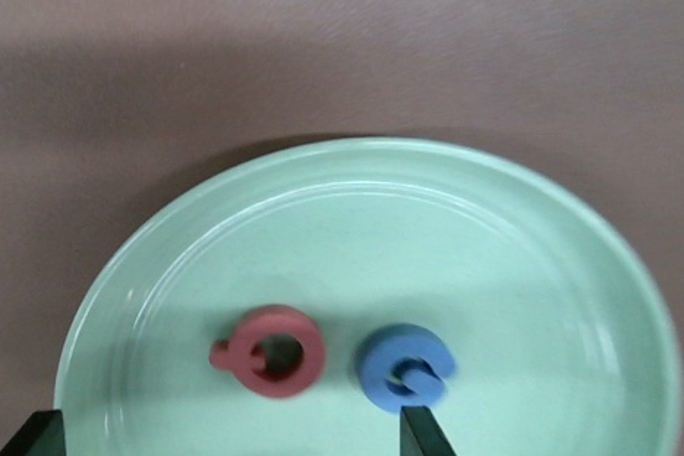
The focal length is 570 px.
[request] I'd like to know the vertical offset, gripper frame, from my fingers' line to the green plate at pixel 372,233.
[reply] Up: 5.0 centimeters.
[request] Must the end effector translate rightward to align with the green plate at pixel 372,233? Answer yes or no.
[reply] Yes.
[request] How far does the TCP still need to travel forward to reach the level of the green plate at pixel 372,233?
[reply] Around 2.4 centimeters.
